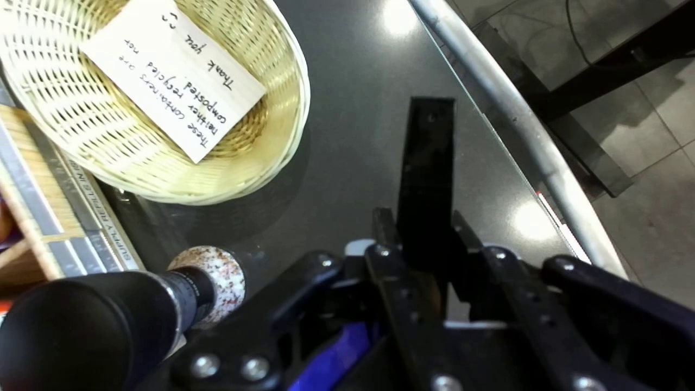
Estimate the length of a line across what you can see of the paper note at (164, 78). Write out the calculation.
Actual size ≈ 7.4 cm
Edge pixels: (138, 105), (206, 35)
Size in pixels = √((206 − 138)² + (105 − 35)²) = 98 px
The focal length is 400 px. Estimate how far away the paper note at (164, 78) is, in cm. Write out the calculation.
Depth = focal length × actual size ÷ size in pixels = 400 × 7.4 ÷ 98 = 30.2 cm
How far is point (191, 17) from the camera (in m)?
0.31
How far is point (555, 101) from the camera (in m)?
1.02
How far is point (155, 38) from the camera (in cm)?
30.4
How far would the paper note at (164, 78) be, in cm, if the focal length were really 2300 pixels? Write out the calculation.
Depth = focal length × actual size ÷ size in pixels = 2300 × 7.4 ÷ 98 = 173.7 cm
